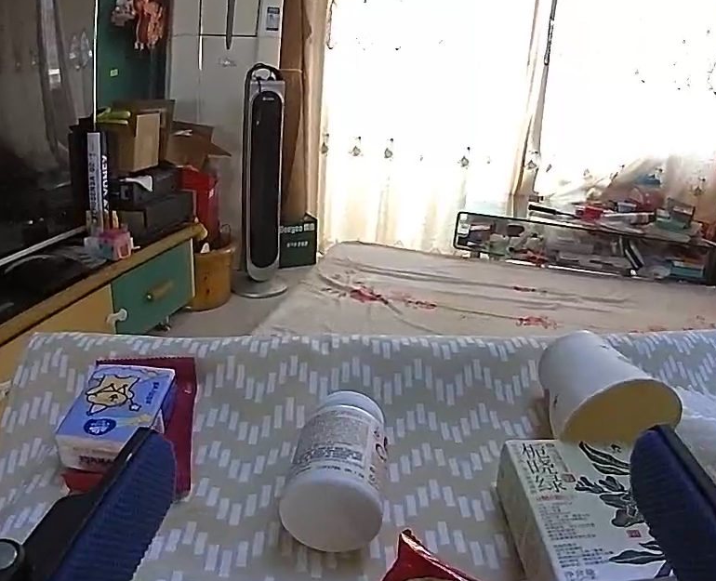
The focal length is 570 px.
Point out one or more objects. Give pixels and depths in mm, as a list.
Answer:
- white pill bottle (337,472): 240 mm
- tipped paper cup (602,389): 285 mm
- tea box (588,533): 212 mm

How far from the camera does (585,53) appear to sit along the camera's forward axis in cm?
242.4

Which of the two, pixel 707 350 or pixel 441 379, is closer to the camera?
pixel 441 379

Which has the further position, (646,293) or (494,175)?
(494,175)

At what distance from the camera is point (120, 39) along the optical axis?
206.0 cm

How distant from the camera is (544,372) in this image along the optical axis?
351 mm

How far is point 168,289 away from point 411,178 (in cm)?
138.8

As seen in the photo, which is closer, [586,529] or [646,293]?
[586,529]

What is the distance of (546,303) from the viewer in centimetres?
201.4

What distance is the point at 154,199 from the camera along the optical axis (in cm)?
188.2

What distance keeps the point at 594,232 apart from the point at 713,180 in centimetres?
76.7

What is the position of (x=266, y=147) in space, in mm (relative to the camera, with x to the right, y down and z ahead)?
(-388, -597, 2331)

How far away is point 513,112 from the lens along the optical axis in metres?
2.61

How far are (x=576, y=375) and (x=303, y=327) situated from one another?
1421mm

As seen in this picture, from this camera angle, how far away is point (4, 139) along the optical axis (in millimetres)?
1418

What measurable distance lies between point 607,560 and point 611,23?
2785 mm

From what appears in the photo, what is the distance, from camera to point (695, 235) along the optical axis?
2.33 meters

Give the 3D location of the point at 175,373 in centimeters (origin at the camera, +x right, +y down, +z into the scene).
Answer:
(-11.3, 5.1, 33.8)
